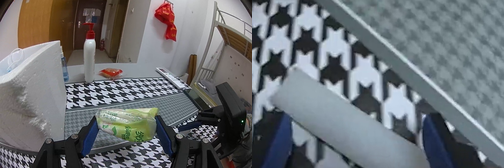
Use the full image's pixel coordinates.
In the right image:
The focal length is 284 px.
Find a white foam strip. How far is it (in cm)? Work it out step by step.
Position in the image: (351, 128)
Edges: (353, 162), (379, 122)
Span in pixels = √((379 - 353)² + (162 - 122)²) = 48 px
Physical span ≈ 2.3 cm
Distance from the camera = focal length × physical span / span in pixels = 284 × 2.3 / 48 = 13.6 cm
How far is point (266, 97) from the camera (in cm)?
14.4
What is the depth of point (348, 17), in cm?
17.2
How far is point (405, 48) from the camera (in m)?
0.16
